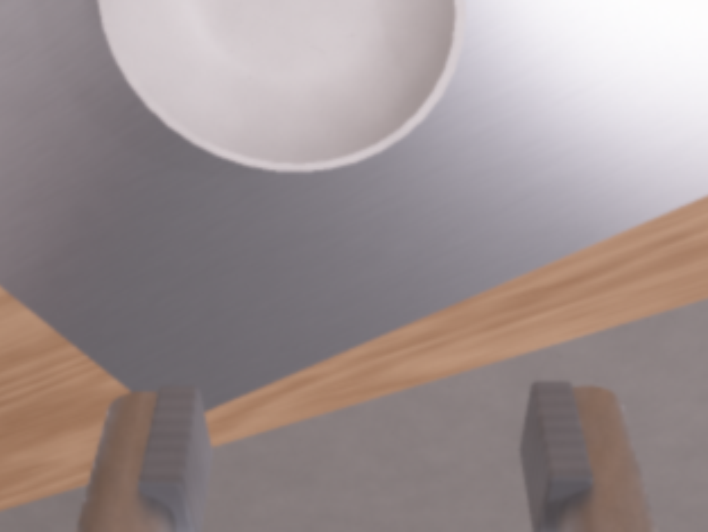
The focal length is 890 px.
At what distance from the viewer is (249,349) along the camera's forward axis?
1.270 feet

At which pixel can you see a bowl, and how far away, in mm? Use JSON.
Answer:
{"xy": [281, 5], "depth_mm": 278}

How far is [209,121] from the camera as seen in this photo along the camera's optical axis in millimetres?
291

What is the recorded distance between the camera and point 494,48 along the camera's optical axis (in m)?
0.289

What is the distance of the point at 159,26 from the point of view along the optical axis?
10.89 inches

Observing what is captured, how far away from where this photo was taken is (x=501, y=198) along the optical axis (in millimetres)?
329

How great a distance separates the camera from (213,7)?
0.279m

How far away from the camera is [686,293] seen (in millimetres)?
358

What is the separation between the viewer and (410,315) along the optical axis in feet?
1.216

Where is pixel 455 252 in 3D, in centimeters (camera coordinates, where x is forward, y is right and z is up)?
(34.7, 4.0, 0.5)
